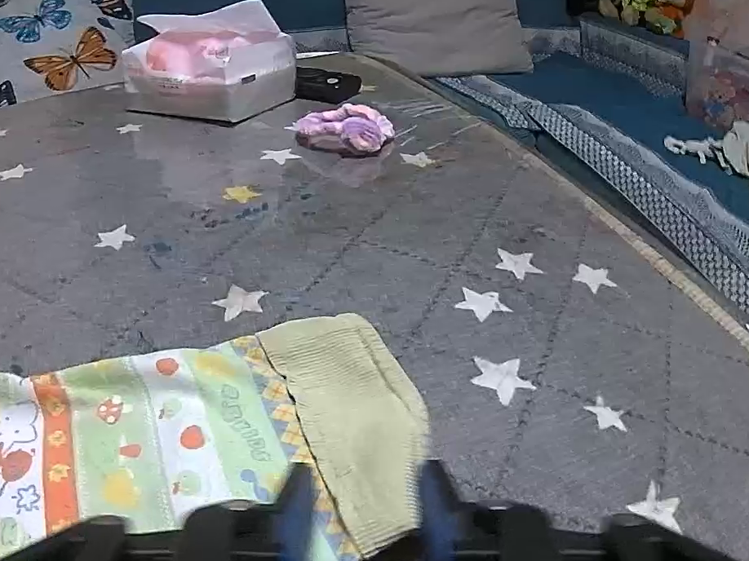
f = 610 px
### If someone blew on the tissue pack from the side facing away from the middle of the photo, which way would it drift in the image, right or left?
right

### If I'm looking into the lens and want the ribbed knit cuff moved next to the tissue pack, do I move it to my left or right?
right

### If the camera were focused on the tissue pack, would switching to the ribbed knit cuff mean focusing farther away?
no

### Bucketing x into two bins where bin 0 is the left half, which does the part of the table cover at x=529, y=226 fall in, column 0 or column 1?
column 1

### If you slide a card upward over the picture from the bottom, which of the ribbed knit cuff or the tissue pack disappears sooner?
the ribbed knit cuff

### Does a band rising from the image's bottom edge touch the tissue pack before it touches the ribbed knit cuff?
no

